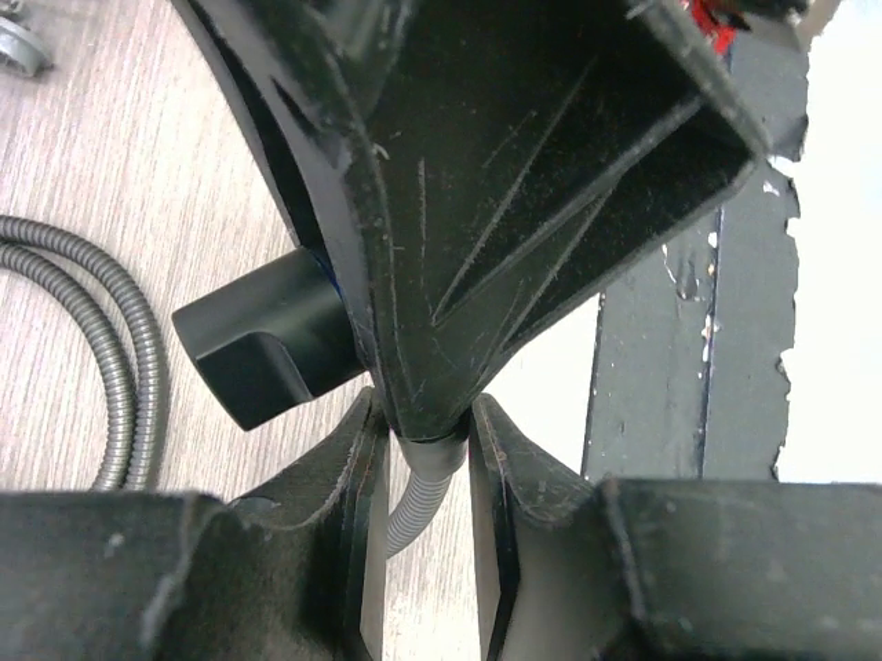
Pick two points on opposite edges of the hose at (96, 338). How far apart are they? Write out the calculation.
Real size ~ 14.4 cm
Opposite edges: (49, 226), (155, 477)
Size in pixels = sqrt((155 - 49)**2 + (477 - 226)**2) = 272 px
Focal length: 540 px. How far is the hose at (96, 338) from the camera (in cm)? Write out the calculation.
Depth = focal length * real size / size in pixels = 540 * 14.4 / 272 = 28.6 cm
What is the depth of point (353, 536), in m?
0.08
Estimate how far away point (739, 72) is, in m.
0.31
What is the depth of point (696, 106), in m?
0.06
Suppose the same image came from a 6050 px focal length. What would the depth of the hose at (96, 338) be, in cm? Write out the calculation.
Depth = focal length * real size / size in pixels = 6050 * 14.4 / 272 = 320.3 cm
